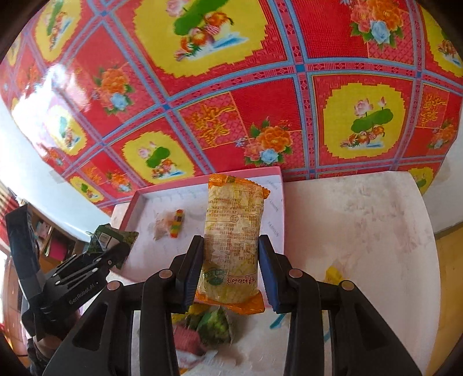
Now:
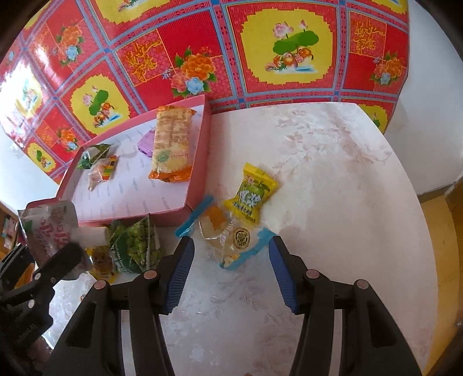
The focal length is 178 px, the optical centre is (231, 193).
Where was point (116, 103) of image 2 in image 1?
[179, 161]
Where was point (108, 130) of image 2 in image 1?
[169, 182]
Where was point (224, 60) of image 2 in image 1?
[302, 135]
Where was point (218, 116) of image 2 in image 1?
[288, 185]
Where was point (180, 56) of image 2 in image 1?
[256, 126]
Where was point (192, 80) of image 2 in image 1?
[267, 151]
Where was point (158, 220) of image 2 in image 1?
hidden
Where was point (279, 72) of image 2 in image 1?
[352, 148]
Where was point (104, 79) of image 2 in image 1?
[165, 137]
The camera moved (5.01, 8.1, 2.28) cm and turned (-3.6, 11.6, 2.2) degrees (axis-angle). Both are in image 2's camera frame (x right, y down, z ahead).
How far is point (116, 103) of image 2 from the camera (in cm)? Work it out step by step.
Same point in image 1: (179, 161)
Lens distortion: too large to triangulate
Estimated depth ≈ 20.6 cm
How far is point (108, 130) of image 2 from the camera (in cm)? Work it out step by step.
Same point in image 1: (169, 182)
Lens distortion: too large to triangulate
Estimated depth ≈ 24.3 cm
